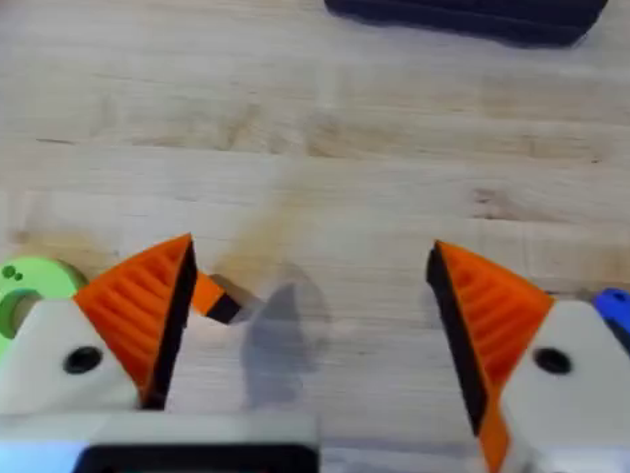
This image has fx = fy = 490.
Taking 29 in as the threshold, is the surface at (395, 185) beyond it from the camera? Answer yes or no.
No
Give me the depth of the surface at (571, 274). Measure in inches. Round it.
~16 in
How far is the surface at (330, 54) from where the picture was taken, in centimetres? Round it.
~44 cm
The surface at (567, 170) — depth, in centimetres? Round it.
~42 cm
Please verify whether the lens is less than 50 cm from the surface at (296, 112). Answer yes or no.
Yes
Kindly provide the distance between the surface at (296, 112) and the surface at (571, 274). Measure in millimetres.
~263 mm
